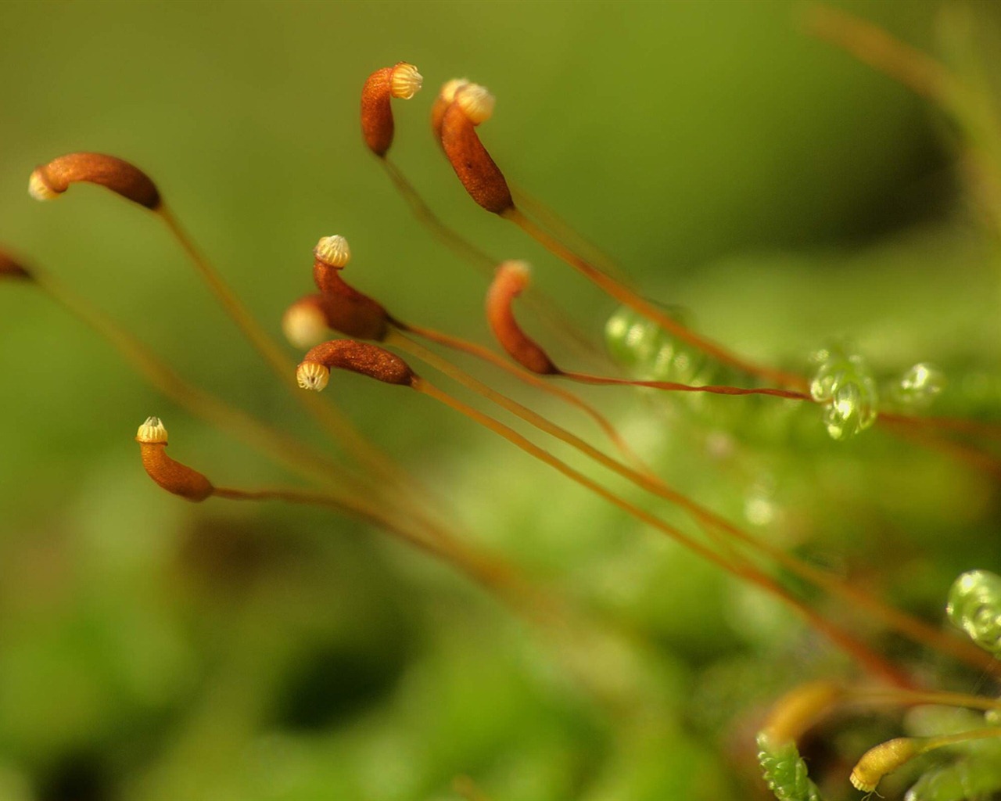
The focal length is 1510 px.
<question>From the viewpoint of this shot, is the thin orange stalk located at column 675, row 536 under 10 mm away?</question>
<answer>no</answer>
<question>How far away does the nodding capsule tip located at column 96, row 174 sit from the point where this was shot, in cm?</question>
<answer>It's roughly 2.6 cm from the lens.</answer>
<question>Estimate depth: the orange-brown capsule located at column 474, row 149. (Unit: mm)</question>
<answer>Roughly 25 mm.</answer>
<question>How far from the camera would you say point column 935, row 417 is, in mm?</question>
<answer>Point column 935, row 417 sits about 28 mm away.</answer>
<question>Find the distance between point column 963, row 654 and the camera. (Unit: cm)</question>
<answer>2.8 cm or so.</answer>
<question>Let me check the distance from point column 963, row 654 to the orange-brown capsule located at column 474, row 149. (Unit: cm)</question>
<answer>I'd say 1.3 cm.</answer>
